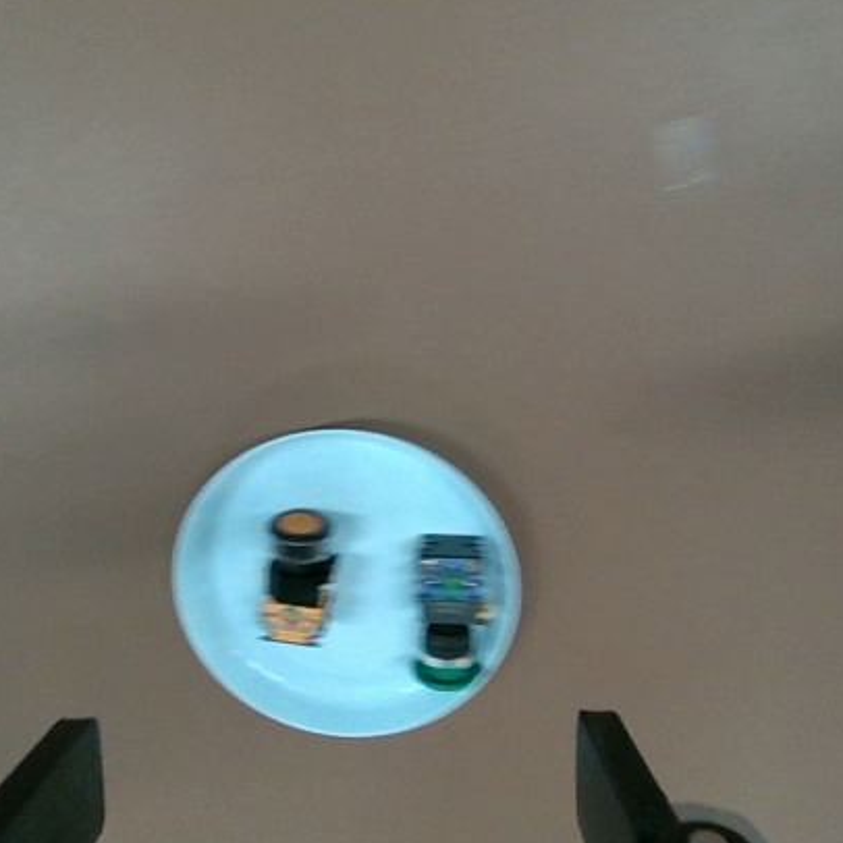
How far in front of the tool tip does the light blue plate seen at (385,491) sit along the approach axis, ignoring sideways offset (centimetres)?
The axial distance from the jaws to the light blue plate is 26.9 centimeters.

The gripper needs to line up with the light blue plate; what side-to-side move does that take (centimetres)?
Seen from the wrist camera, the light blue plate is offset from the fingertips by 0.5 centimeters to the right.

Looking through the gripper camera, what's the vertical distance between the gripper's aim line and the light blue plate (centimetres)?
Looking through the wrist camera, the vertical separation between the gripper's forward line and the light blue plate is 0.4 centimeters up.

